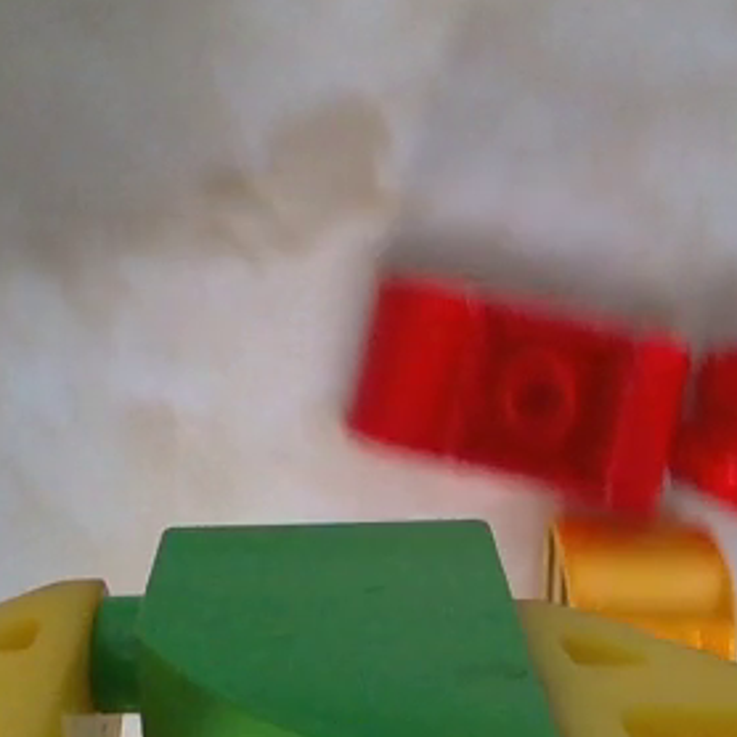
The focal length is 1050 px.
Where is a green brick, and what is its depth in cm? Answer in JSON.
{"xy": [353, 735], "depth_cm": 6.6}
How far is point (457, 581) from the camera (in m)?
0.08
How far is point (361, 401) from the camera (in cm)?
19.7
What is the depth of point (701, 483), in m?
0.19
